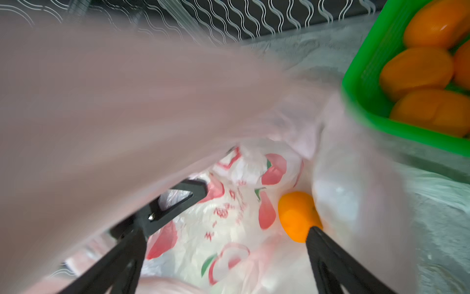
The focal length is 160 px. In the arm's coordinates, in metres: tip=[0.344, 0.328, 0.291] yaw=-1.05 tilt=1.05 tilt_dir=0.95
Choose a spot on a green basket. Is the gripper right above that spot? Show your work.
Green basket: at (368, 101)
Where the gripper would land: (318, 231)
Error right in the picture ≈ 0.121 m
Error up in the picture ≈ 0.179 m
Picture right, in the arm's axes = (cos(yaw), sin(yaw)) = (cos(-1.05), sin(-1.05)) = (0.498, -0.867)
Picture up, in the arm's axes = (-sin(yaw), cos(yaw)) = (0.867, 0.498)
Move = error right · picture right + error up · picture up = 0.121 · (0.498, -0.867) + 0.179 · (0.867, 0.498) = (0.215, -0.016) m
New position = tip + move = (0.344, 0.328) + (0.215, -0.016) = (0.559, 0.312) m
Length of the move = √(0.215² + (-0.016)²) = 0.216 m
Lined up (within 0.02 m)? 0.216 ≥ 0.02, so no
